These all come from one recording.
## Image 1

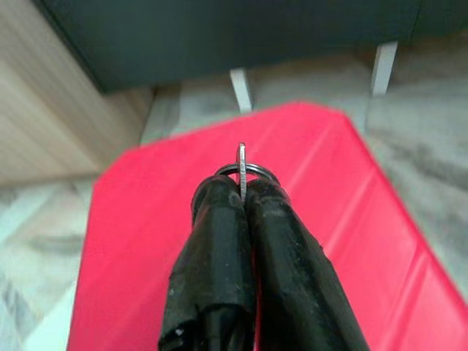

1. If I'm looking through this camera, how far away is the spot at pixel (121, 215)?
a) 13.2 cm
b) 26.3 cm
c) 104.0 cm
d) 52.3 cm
b
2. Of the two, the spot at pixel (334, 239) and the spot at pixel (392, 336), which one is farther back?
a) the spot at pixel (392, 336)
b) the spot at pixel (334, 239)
b
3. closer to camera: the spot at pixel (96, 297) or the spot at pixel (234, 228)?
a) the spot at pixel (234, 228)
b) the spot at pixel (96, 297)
a
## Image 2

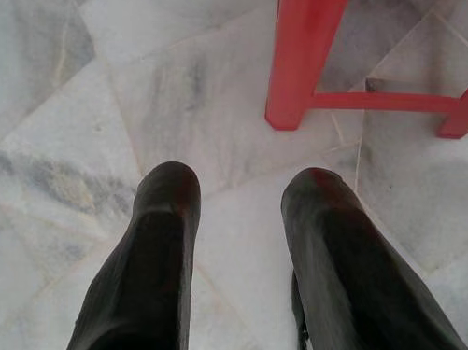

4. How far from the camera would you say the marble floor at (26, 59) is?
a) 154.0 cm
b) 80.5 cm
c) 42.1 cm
b
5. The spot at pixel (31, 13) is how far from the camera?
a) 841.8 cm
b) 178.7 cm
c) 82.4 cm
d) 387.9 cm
c
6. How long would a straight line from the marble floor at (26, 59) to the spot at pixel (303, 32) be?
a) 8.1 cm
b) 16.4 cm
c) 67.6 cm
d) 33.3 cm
c
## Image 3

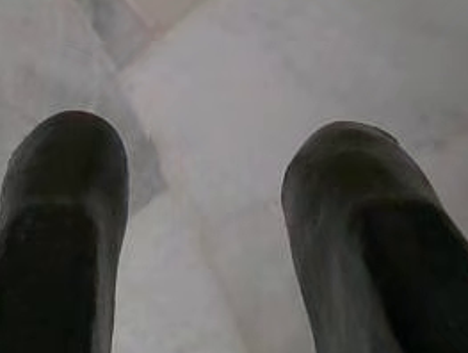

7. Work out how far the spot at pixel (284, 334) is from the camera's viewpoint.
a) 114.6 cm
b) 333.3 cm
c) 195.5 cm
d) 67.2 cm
d
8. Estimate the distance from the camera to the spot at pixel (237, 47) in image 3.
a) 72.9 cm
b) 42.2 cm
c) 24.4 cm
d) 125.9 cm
a
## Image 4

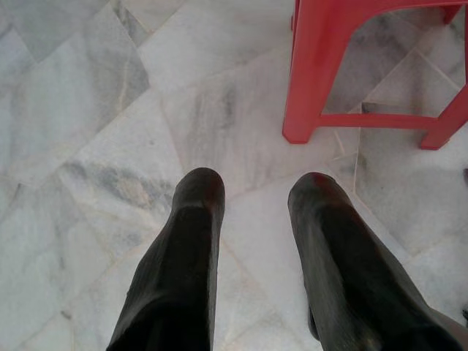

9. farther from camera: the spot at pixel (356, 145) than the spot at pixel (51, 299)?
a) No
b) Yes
a
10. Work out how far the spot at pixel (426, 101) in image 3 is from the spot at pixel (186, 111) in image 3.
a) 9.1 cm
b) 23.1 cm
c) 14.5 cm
b
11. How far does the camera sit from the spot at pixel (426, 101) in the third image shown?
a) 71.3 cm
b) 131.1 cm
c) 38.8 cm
a
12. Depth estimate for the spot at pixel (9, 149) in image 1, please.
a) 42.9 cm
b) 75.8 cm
b
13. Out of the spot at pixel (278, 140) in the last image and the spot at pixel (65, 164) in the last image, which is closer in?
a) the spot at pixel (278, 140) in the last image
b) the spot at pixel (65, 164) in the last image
a
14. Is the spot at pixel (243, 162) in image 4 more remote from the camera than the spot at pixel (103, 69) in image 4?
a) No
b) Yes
a
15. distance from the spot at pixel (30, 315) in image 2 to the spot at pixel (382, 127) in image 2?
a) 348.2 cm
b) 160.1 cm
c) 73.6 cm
c
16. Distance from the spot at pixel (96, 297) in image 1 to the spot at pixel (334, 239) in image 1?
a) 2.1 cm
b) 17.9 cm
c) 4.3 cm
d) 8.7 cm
b
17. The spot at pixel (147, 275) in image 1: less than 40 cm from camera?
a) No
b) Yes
b
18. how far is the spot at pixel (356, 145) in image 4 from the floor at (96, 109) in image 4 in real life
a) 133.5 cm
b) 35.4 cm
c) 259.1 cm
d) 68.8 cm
d
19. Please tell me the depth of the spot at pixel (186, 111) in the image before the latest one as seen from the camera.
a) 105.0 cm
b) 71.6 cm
b
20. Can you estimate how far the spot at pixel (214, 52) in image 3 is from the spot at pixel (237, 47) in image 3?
2.4 cm
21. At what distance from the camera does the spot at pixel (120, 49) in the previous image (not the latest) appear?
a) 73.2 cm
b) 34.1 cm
a
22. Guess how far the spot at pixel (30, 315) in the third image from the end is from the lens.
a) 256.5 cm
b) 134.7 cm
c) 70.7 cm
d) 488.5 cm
c
